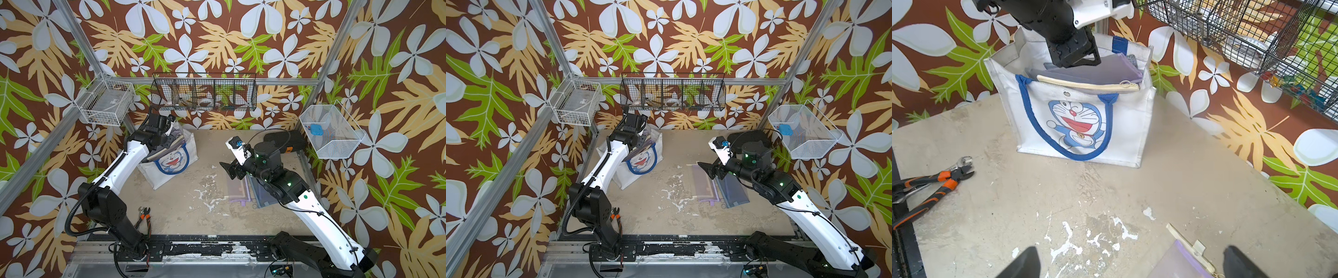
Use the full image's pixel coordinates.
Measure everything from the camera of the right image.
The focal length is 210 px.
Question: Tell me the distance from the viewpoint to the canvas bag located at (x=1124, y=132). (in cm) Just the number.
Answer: 47.5

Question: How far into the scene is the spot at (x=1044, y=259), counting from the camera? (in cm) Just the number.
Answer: 41.6

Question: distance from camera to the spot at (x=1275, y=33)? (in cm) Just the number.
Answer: 42.5

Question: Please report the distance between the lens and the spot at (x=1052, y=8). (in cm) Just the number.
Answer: 27.1

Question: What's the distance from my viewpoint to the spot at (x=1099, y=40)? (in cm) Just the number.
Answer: 50.5

